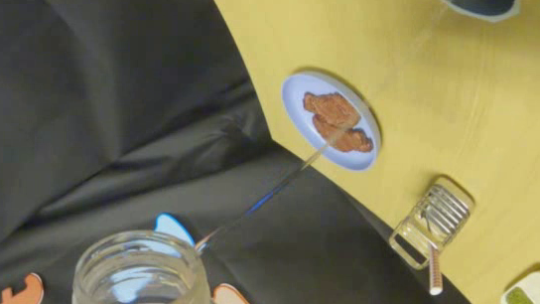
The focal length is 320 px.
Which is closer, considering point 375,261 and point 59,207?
point 375,261

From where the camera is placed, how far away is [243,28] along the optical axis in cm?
54.7

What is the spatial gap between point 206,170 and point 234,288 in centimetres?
39.4

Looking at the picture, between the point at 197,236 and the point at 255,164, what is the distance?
0.269m

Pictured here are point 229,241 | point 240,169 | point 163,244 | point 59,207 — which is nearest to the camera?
point 163,244

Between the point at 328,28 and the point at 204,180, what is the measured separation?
2.045ft

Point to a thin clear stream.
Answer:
(295, 172)

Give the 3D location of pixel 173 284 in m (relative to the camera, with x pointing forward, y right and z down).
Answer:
(0.089, -0.028, 0.046)

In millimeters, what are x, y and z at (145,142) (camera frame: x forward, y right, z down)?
(1085, -432, -44)

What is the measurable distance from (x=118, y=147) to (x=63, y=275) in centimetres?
54.5

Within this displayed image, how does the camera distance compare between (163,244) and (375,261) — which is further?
(375,261)

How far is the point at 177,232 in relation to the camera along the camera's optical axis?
2.619 ft

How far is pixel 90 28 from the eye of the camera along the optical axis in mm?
750

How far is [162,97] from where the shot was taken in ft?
3.386

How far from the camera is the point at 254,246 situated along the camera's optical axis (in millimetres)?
725

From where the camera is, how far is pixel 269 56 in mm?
558

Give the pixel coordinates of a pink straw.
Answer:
(436, 274)

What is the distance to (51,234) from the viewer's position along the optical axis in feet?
3.028

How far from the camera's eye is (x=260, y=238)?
0.737 metres
